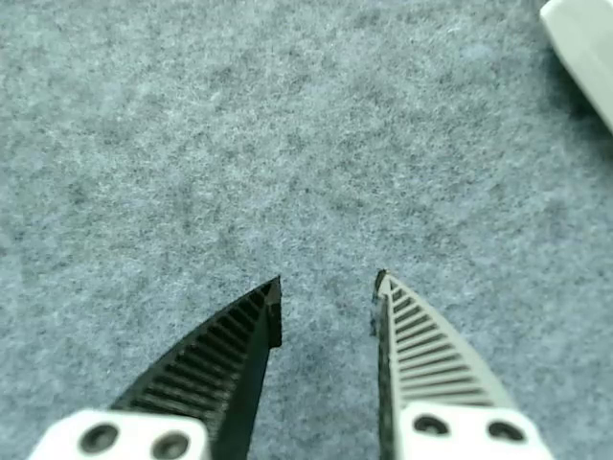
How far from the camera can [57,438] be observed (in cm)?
6.8

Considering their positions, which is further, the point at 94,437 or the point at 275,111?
the point at 275,111

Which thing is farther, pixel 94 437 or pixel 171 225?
pixel 171 225

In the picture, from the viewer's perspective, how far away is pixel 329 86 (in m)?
0.139

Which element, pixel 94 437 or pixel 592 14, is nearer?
pixel 94 437

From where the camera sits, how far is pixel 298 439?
0.435 ft

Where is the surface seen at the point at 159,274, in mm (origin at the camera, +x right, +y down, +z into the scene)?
(-47, 14, 137)

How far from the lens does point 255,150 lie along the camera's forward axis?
139mm

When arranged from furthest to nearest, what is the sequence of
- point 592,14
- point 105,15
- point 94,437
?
point 105,15, point 592,14, point 94,437

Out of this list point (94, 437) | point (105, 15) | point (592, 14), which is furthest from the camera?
point (105, 15)

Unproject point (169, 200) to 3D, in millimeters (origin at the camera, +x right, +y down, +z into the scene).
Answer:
(-44, -9, 139)

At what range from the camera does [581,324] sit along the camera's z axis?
0.132 meters

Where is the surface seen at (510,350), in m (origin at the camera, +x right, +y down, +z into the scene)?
(0.062, 0.037, 0.132)

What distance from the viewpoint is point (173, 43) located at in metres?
0.142

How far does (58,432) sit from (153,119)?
0.099 metres

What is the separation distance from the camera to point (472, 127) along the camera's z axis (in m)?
0.137

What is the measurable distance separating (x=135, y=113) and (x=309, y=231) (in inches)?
2.70

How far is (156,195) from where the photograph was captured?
139mm

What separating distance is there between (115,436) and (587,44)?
149 millimetres

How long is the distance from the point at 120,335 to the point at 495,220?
0.402ft

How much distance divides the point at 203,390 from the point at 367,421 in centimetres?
6.7

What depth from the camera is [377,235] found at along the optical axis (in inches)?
5.34

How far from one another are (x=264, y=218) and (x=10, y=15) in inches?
4.40
